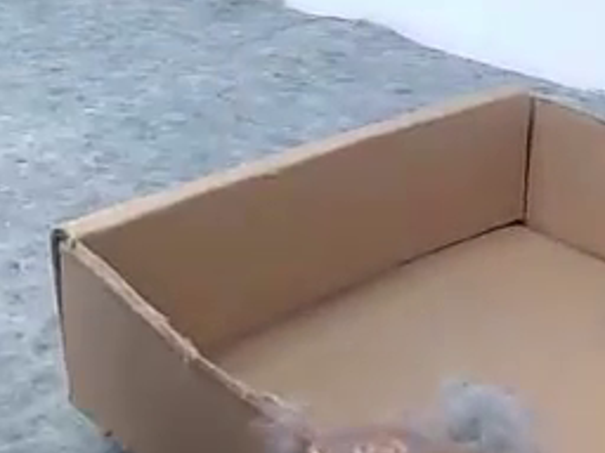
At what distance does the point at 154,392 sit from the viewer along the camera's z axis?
0.630ft

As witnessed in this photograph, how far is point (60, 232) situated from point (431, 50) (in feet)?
0.84

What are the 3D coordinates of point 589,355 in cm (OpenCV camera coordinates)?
(6.9, 3.1, 25.0)

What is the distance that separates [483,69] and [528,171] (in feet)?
0.42

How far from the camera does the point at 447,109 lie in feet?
0.91

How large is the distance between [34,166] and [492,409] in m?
0.17

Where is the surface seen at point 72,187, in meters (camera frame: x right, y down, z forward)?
(-0.066, -0.011, 0.323)

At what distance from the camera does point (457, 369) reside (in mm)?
244

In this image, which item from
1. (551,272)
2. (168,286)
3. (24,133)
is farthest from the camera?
(24,133)

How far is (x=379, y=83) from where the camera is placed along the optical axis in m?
0.40

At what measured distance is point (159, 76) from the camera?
0.40 m

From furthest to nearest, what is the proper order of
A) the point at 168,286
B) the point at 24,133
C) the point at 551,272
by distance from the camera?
the point at 24,133 → the point at 551,272 → the point at 168,286

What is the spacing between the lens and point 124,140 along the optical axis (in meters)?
0.35

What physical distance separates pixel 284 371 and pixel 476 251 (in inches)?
3.02

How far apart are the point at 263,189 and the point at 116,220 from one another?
1.47 inches

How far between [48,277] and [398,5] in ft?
0.71

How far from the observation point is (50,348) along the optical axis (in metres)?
0.25

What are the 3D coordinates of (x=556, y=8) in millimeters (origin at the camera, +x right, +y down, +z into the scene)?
(95, -81, 402)

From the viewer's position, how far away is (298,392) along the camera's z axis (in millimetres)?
234

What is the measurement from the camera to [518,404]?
0.23 metres

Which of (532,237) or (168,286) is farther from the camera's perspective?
(532,237)
